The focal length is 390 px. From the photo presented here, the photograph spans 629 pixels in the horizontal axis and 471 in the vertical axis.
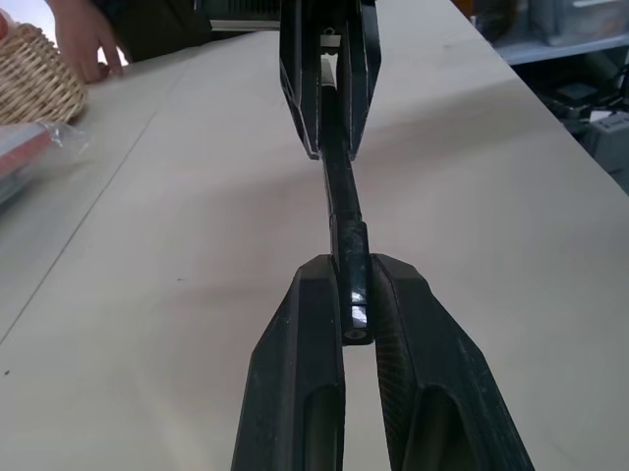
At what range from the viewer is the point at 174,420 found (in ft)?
0.585

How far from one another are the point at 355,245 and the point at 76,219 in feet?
1.056

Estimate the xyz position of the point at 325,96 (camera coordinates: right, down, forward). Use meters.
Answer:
(0.005, -0.050, 0.138)

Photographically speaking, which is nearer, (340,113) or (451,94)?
(340,113)

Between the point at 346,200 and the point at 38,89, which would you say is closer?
the point at 346,200

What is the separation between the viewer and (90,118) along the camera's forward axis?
1.701 ft

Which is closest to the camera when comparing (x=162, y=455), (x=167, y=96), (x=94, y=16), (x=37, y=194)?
(x=162, y=455)

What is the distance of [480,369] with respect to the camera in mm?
63

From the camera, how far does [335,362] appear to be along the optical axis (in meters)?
0.062

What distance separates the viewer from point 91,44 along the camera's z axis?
0.621 meters

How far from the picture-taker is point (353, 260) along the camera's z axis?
0.096m

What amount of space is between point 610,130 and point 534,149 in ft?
4.034

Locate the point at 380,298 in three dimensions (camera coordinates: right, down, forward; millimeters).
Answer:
(15, 13, 84)

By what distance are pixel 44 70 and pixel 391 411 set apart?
56.8cm

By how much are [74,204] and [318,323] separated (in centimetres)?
36.5

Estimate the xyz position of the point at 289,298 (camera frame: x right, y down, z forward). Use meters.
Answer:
(-0.005, 0.013, 0.079)

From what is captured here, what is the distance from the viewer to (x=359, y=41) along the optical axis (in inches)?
5.14

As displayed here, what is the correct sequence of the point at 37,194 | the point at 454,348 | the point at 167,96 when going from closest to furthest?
the point at 454,348
the point at 37,194
the point at 167,96

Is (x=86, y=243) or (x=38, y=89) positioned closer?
(x=86, y=243)

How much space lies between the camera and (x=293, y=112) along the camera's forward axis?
0.426ft

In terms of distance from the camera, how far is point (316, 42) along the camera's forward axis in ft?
0.434

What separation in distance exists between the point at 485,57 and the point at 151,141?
0.353 m

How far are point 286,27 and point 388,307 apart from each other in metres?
0.103
